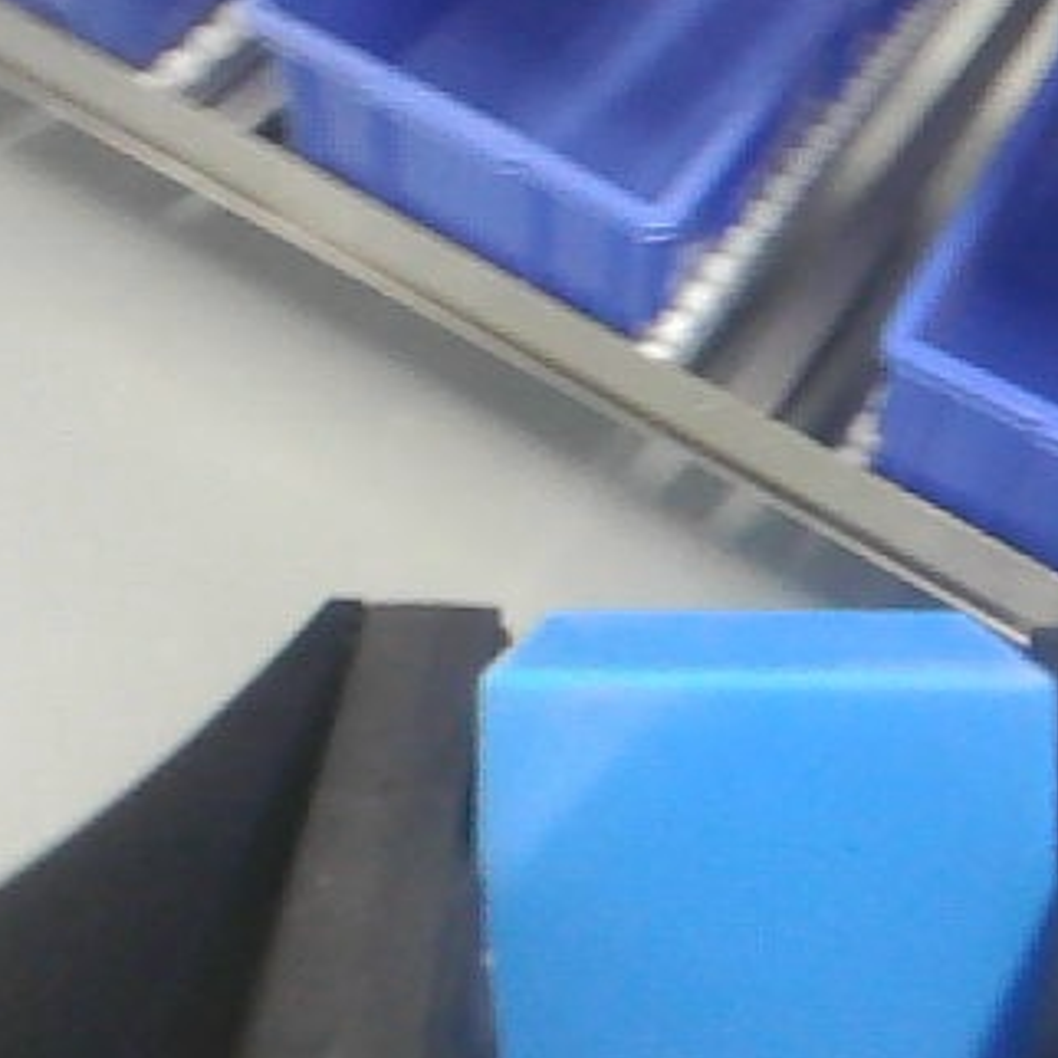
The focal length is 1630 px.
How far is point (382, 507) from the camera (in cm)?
109.1
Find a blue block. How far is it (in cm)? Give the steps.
Location: (767, 832)
Endpoints: (491, 928), (1043, 928)
Apparent span = 1043 - 491 = 552 px
Physical span ~ 3.2 cm
Depth = focal length * physical span / apparent span = 1630 * 3.2 / 552 = 9.4 cm
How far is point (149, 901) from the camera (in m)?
0.080
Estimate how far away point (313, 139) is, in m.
1.238
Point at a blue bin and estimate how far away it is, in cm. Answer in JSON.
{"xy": [553, 44], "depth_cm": 132.1}
